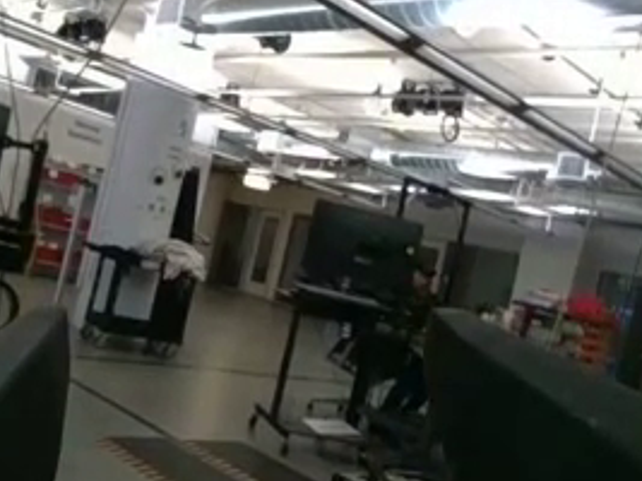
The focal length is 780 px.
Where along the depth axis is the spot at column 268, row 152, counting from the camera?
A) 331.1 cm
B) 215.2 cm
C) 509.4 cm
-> C
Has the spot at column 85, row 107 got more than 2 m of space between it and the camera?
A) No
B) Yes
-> B
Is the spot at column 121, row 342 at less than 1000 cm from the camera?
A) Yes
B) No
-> A
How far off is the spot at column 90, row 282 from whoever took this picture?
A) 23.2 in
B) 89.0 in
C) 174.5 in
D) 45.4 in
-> C
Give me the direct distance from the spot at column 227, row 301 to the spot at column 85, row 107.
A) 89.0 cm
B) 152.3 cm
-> B
